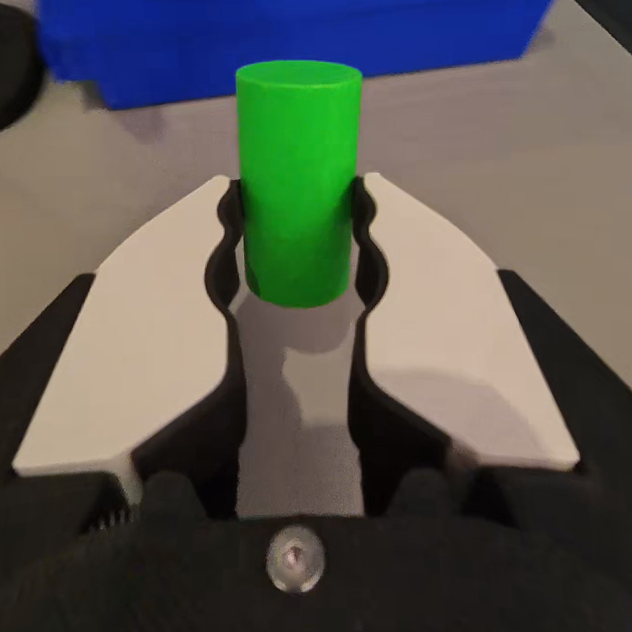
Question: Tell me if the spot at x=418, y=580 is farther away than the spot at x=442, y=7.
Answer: No.

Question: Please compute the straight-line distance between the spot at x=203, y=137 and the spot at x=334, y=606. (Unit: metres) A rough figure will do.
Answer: 0.25 meters.

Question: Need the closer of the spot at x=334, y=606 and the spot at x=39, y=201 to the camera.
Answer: The spot at x=334, y=606.

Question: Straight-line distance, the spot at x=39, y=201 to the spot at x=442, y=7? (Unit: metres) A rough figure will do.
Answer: 0.24 meters.

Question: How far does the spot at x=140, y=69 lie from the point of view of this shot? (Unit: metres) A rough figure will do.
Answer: 0.24 meters.

